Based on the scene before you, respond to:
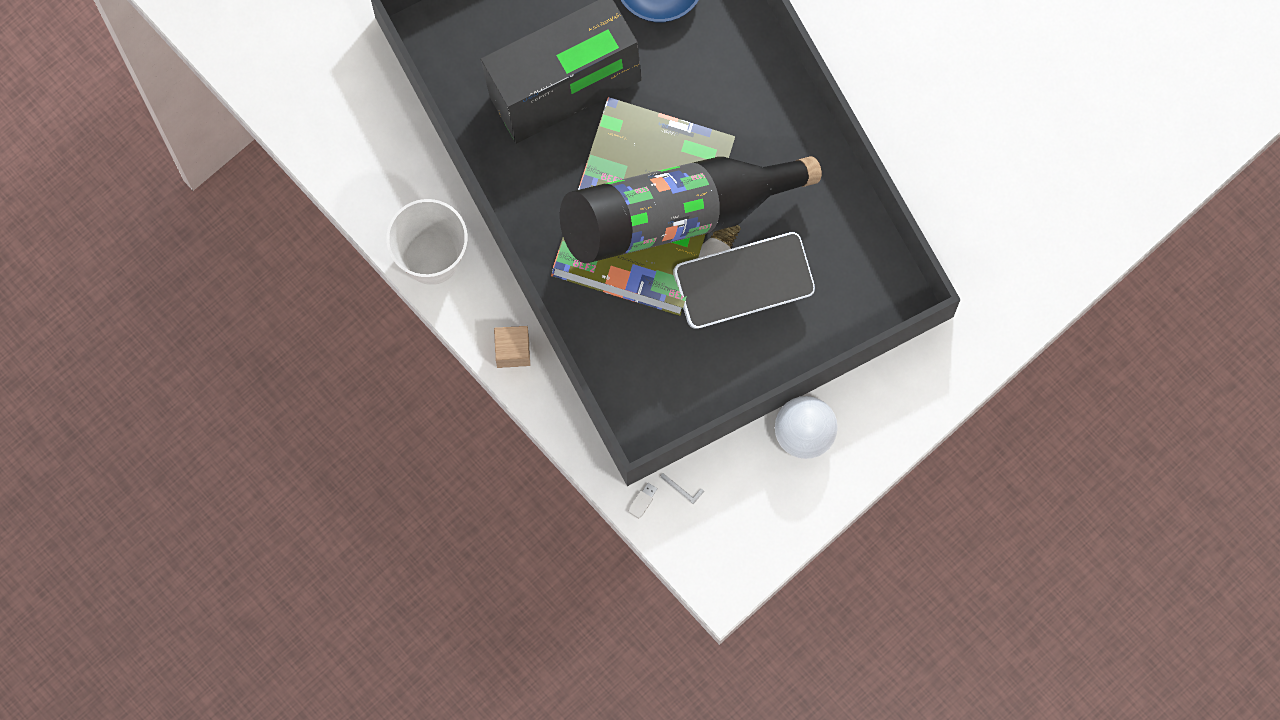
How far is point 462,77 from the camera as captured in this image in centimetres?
335.5

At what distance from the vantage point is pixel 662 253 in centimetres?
323.1

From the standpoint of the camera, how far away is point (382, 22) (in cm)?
331.9

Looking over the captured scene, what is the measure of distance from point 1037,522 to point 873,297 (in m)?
0.969

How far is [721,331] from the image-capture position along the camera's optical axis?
10.783ft

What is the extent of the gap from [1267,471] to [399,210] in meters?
1.502

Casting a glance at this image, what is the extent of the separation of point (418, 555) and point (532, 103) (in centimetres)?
107.0

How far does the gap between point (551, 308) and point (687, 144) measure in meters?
0.230

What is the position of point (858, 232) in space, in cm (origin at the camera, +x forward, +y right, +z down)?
(331.3, 23.8, -13.9)

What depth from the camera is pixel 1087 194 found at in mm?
3326

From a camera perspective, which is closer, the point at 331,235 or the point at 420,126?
the point at 420,126

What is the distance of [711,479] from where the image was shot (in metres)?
3.251

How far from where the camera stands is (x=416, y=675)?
412.3cm

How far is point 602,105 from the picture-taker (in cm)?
334.7

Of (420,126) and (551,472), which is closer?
(420,126)

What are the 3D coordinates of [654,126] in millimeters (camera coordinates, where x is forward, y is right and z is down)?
(3283, 16, -252)

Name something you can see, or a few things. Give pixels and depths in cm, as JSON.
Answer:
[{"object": "USB stick", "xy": [642, 501], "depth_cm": 323.6}, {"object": "cup", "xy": [427, 240], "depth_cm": 331.0}]

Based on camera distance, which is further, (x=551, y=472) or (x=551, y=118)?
(x=551, y=472)
